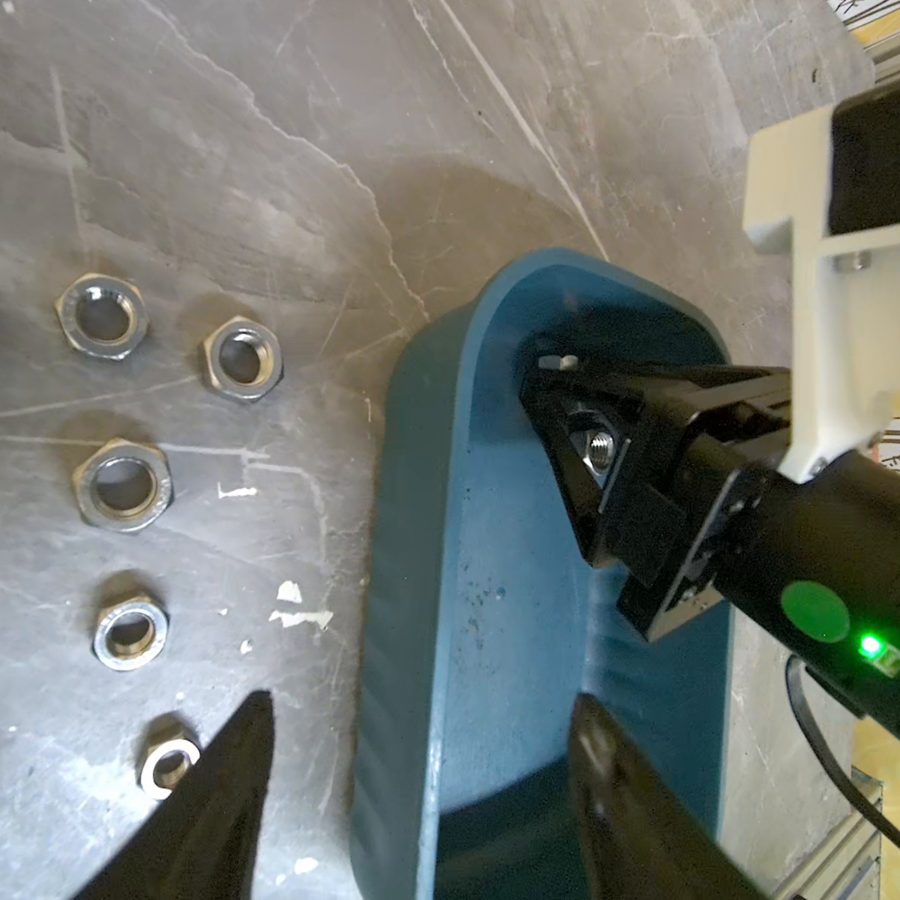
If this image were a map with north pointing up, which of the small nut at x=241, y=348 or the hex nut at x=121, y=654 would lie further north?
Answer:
the small nut
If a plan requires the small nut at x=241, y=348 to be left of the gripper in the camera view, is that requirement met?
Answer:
yes
